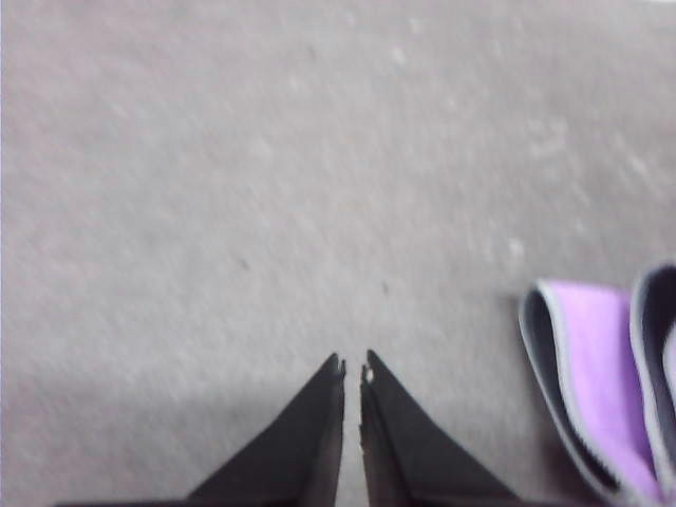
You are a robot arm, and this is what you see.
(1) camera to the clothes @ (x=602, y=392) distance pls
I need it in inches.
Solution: 7.9
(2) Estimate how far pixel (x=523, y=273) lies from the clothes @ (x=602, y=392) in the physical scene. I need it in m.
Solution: 0.082
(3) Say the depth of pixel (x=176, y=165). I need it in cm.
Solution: 29.9
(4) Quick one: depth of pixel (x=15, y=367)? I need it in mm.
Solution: 198
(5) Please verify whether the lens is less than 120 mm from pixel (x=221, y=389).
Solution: no
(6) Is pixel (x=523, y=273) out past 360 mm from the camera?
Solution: no
